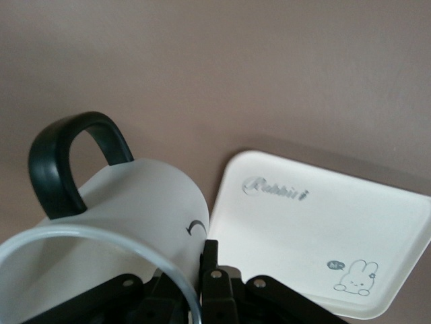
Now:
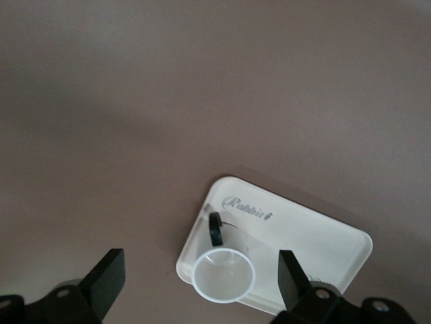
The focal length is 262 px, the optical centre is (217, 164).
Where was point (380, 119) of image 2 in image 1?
out of view
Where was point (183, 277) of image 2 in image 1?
hidden
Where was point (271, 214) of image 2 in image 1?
[306, 192]
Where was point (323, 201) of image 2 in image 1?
[373, 165]
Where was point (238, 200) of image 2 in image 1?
[263, 180]
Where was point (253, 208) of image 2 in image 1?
[283, 188]
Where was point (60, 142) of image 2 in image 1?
[20, 140]
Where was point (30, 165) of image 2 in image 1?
out of view
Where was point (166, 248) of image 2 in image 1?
hidden
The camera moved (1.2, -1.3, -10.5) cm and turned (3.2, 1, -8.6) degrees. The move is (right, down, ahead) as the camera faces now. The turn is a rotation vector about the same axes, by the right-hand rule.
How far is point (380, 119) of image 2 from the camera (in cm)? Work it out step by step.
In image 1: out of view, so can't triangulate
Estimated depth ≈ 40.9 cm
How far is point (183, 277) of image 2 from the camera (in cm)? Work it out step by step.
In image 1: hidden, so can't triangulate
Estimated depth ≈ 47.5 cm
